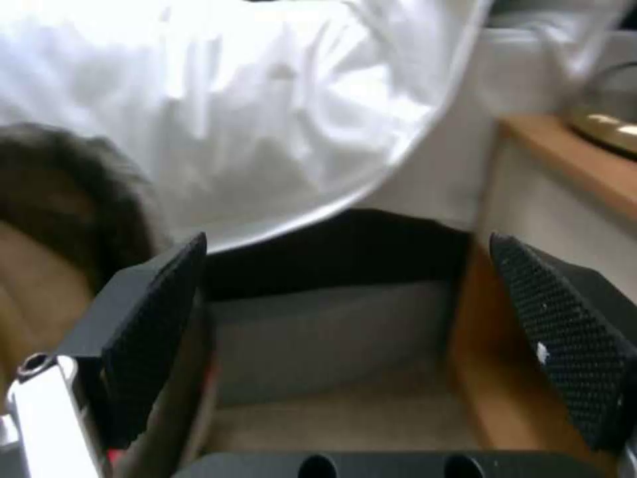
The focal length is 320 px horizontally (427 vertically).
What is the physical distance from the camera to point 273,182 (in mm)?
429

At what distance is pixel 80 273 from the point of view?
320 mm

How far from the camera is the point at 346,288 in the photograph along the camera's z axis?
0.63 meters

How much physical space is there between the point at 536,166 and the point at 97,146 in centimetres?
50.0

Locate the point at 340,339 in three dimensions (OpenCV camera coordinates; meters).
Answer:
(0.044, 0.155, 0.660)

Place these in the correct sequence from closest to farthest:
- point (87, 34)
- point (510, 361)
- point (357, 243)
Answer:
1. point (87, 34)
2. point (357, 243)
3. point (510, 361)

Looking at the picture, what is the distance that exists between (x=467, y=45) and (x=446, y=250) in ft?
1.12

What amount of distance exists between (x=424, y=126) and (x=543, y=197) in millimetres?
184

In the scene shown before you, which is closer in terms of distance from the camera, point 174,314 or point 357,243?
point 174,314

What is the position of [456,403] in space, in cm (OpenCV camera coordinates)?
(29.0, 26.1, 67.6)

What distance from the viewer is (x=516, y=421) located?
1.919 ft

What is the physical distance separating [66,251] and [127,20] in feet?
0.77

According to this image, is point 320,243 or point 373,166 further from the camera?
point 320,243

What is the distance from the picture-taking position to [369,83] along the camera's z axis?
40.6cm

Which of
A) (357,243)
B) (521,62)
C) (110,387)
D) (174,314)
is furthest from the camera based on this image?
(357,243)

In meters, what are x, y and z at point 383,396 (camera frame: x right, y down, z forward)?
(0.137, 0.253, 0.688)

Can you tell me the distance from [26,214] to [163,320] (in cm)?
29.6

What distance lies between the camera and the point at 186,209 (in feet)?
1.43

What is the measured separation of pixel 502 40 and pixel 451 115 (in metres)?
0.10

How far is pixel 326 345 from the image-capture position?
0.66 m

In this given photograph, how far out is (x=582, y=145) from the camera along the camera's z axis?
0.40 m

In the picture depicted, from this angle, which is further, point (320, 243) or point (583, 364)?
point (320, 243)

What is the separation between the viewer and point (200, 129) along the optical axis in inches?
15.92
